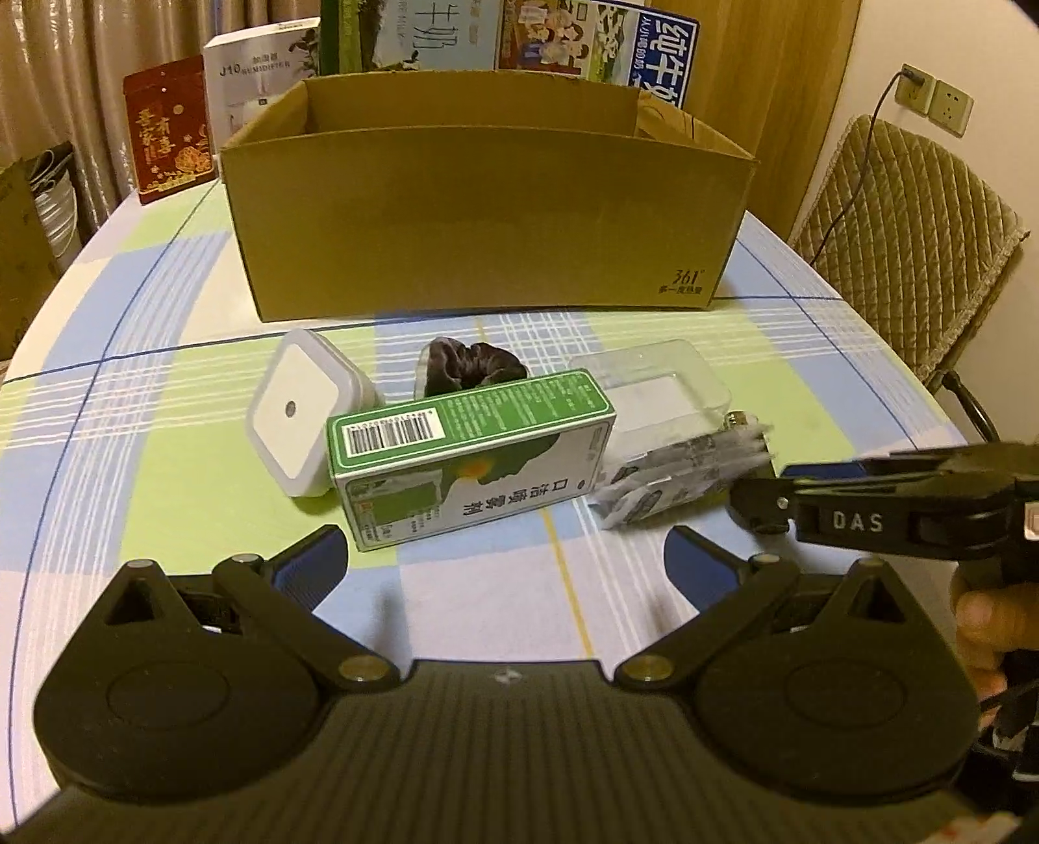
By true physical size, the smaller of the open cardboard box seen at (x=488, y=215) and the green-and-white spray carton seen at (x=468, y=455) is the green-and-white spray carton.
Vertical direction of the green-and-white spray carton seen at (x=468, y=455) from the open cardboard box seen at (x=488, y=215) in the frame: down
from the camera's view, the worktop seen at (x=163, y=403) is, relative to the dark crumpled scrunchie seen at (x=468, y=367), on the left.
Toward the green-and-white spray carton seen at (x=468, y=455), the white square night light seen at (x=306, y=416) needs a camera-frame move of 2.9 in to the right, 0.6 in down and 0.7 in back.
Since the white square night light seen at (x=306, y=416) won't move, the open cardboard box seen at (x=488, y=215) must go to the left in the image to meet it.
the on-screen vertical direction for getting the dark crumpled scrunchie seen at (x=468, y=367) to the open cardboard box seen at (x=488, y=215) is up
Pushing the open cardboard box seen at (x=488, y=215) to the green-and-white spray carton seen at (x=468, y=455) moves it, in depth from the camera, closer
